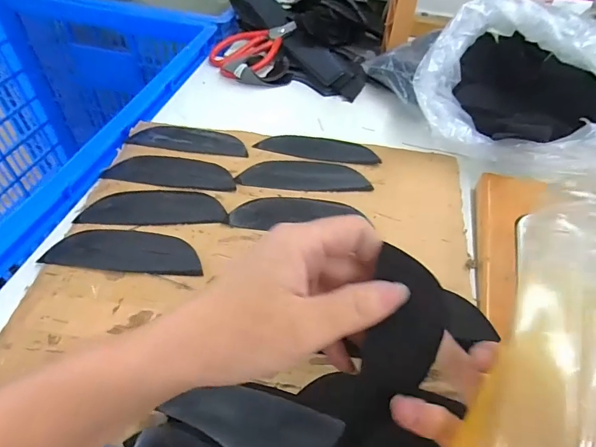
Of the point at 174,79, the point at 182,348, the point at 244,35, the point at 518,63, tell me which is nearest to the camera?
the point at 182,348

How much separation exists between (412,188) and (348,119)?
0.152m

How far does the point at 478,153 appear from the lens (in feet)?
1.544

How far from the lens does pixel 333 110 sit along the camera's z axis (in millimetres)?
558

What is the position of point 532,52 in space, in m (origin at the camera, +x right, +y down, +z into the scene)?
(0.297, -0.217, 0.509)

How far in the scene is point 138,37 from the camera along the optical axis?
72.9cm

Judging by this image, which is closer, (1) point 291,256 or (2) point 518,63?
(1) point 291,256

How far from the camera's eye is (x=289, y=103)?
1.844 ft

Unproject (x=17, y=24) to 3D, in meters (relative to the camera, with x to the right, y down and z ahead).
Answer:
(-0.558, -0.396, 0.797)

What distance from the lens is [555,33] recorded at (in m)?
0.443

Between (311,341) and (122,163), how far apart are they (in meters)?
0.375

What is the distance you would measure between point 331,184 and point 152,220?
195mm

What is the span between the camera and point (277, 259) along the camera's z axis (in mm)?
175

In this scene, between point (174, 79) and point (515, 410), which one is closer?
point (515, 410)

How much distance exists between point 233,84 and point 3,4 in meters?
0.540

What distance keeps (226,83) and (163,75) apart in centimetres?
8.8

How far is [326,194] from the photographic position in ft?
1.435

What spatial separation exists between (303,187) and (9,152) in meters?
0.752

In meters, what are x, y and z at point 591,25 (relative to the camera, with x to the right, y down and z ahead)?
(0.318, -0.215, 0.435)

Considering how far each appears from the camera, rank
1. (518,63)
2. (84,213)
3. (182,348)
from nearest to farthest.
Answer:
(182,348) < (84,213) < (518,63)

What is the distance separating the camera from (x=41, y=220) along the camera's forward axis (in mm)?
408

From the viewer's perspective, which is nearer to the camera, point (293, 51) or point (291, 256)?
point (291, 256)

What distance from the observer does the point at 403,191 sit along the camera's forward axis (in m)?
0.448
